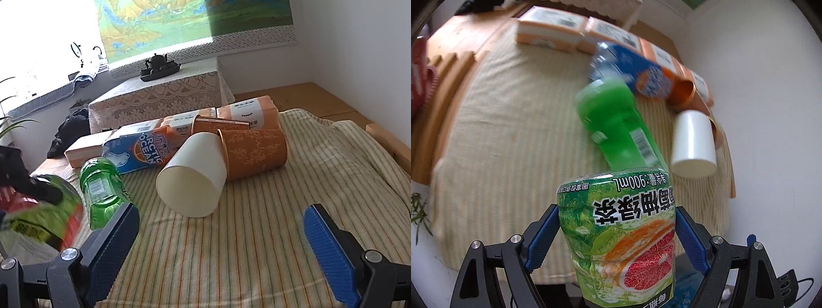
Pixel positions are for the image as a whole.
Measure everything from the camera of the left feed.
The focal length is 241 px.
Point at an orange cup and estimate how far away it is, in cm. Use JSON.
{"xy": [253, 153], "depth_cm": 29.7}
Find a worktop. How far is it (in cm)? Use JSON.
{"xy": [258, 260], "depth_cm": 20.2}
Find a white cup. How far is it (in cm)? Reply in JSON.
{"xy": [192, 176], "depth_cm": 24.7}
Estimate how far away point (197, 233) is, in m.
0.250
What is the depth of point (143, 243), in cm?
24.6
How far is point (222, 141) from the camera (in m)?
0.294
